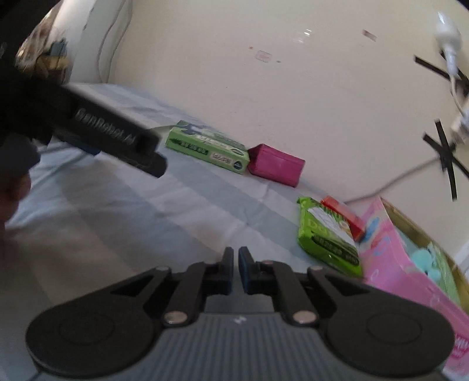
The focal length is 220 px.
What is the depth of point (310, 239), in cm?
21.2
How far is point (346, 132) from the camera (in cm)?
41.8
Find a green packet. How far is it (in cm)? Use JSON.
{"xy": [325, 234], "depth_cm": 22.4}
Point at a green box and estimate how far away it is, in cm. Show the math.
Position in the image: (208, 146)
Edge pixels: (169, 131), (249, 160)
Size in the image = √((249 - 169)² + (160 - 131)²) = 85 px
Physical size ≈ 12.0 cm
Distance = focal length × physical size / size in the image = 220 × 12.0 / 85 = 31.1 cm
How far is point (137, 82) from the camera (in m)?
0.545
